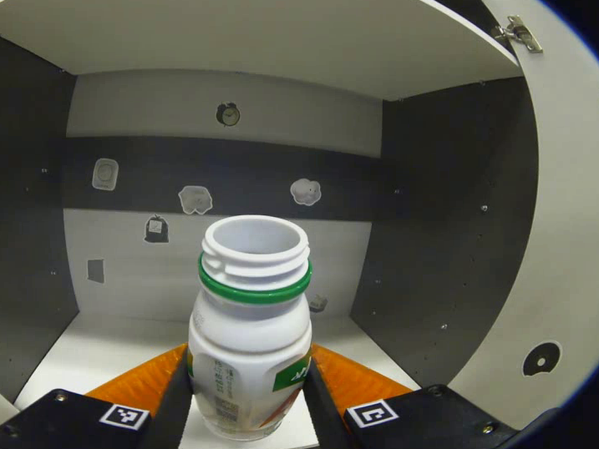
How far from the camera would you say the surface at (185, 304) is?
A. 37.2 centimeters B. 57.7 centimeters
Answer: A. 37.2 centimeters
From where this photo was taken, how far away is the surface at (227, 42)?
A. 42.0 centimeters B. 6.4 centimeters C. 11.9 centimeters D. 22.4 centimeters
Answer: D. 22.4 centimeters
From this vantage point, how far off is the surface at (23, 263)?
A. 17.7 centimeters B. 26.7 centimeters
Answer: A. 17.7 centimeters
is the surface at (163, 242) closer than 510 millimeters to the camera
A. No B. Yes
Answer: B. Yes
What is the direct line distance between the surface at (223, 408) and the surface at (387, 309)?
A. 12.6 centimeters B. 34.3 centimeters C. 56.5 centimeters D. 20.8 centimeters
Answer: B. 34.3 centimeters
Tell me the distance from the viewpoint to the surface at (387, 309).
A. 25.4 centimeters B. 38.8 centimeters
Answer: B. 38.8 centimeters
